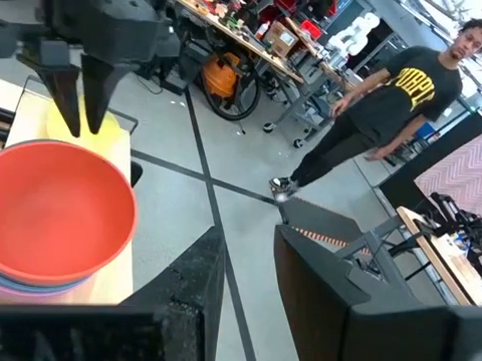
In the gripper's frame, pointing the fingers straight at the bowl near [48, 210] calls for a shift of 19.4 cm to the left and 9.6 cm down.
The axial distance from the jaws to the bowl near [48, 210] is 22.3 cm.
